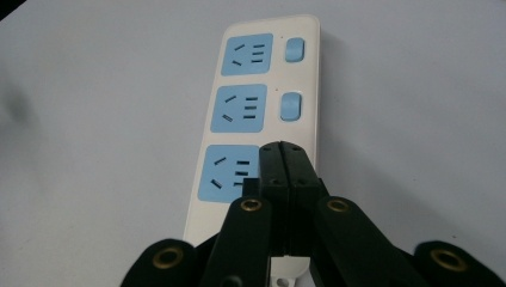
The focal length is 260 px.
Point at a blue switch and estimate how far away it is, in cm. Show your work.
Pixel: (292, 98)
Endpoints: (281, 107), (300, 107)
Size in the image = 300 - 281 = 19 px
Physical size ~ 1.1 cm
Distance from the camera = focal length * physical size / size in the image = 260 * 1.1 / 19 = 15.1 cm
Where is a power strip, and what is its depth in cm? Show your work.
Pixel: (263, 110)
Endpoints: (207, 121), (317, 143)
Size in the image = sqrt((317 - 207)**2 + (143 - 121)**2) = 112 px
Physical size ~ 7.0 cm
Distance from the camera = focal length * physical size / size in the image = 260 * 7.0 / 112 = 16.2 cm
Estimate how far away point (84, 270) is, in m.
0.184
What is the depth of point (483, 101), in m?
0.154
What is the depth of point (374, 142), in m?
0.162
